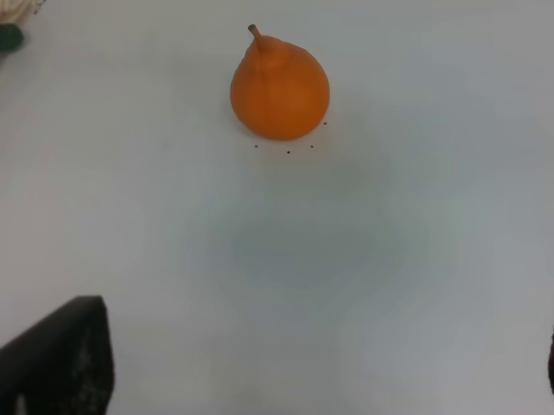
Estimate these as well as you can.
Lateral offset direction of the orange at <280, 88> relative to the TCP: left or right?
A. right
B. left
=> B
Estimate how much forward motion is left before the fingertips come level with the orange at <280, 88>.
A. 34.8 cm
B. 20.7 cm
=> A
